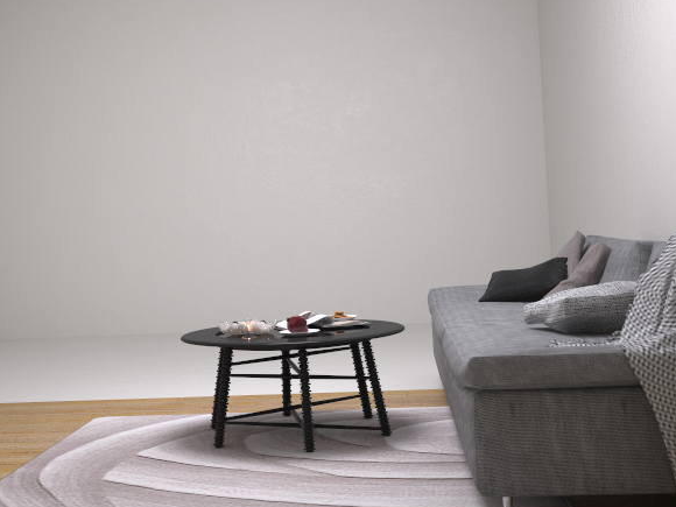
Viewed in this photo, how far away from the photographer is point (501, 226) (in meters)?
9.06

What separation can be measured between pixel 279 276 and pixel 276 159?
105cm

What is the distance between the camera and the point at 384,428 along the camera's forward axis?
4238 mm

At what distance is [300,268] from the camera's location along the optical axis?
9.16 metres

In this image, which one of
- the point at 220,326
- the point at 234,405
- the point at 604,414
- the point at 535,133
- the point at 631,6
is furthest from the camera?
the point at 535,133

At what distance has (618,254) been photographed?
467 centimetres

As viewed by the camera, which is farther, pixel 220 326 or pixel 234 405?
pixel 234 405

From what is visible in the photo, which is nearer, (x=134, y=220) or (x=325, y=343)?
(x=325, y=343)

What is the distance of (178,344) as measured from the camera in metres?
8.25

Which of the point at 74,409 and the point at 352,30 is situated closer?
the point at 74,409

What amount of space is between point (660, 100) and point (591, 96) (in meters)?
1.72

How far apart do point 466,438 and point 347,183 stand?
6.07 metres

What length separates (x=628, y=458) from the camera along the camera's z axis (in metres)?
2.88

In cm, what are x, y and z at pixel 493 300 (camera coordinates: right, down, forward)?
(76, 23, 514)

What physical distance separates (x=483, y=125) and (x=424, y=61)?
0.76 meters

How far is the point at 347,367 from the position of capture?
6477 mm

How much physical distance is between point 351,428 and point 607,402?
63.1 inches

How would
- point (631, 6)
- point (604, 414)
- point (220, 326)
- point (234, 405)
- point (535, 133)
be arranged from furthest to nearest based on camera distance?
point (535, 133) > point (631, 6) > point (234, 405) > point (220, 326) > point (604, 414)

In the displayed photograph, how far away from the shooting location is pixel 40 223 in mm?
9272

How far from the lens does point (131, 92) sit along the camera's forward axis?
362 inches

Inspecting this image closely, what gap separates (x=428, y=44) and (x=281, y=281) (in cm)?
245

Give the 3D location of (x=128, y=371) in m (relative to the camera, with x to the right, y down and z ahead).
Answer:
(-1.37, 0.77, 6.75)

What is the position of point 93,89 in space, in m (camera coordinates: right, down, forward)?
(-2.22, -1.49, 9.21)
